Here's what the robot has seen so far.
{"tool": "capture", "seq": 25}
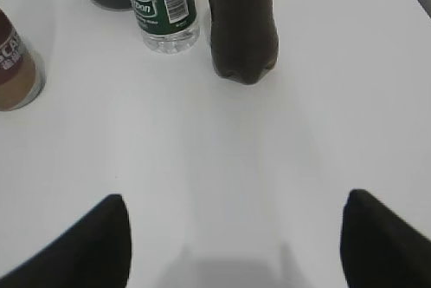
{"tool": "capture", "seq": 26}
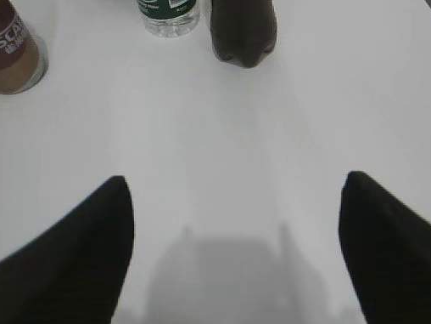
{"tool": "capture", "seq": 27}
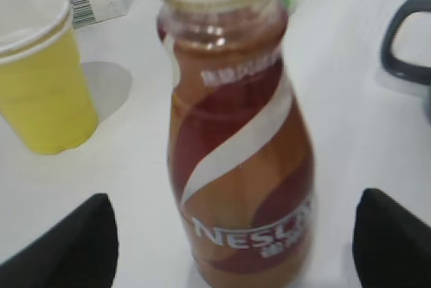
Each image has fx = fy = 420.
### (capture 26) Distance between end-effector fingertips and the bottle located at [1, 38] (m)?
The gap from the gripper tips to the bottle located at [1, 38] is around 0.284 meters.

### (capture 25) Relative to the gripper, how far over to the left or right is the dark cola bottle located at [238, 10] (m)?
The side offset from the fingertips to the dark cola bottle located at [238, 10] works out to 0.005 meters right.

